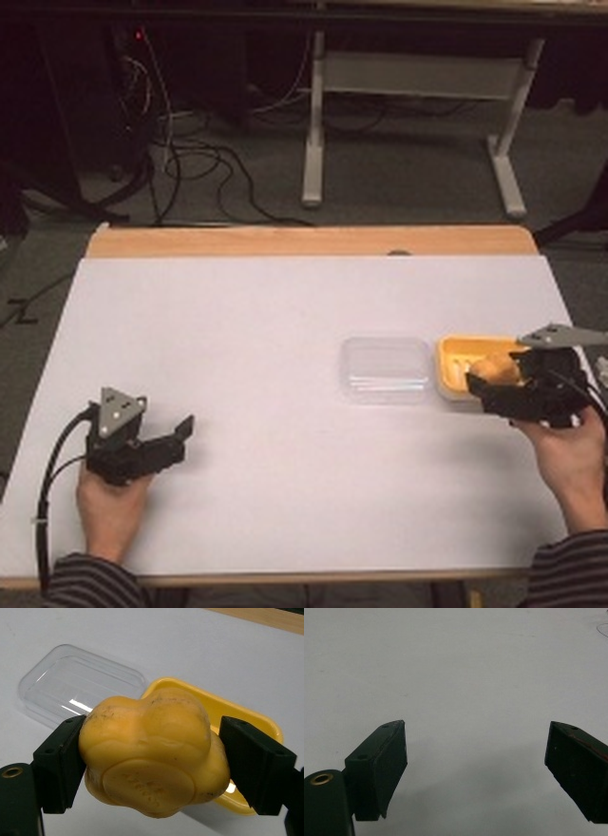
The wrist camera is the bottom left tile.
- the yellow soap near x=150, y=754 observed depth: 66 mm
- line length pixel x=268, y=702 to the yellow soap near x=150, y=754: 233 mm
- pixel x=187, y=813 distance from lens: 184 mm
